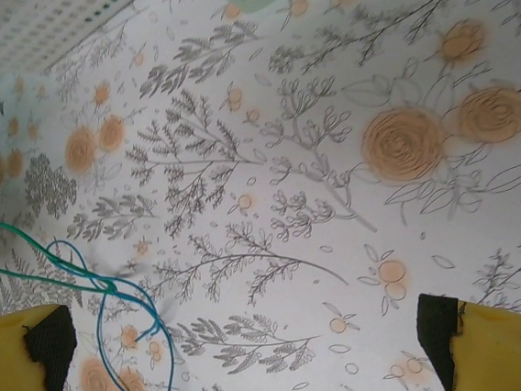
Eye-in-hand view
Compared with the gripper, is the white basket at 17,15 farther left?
yes
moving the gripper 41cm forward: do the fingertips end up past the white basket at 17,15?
yes
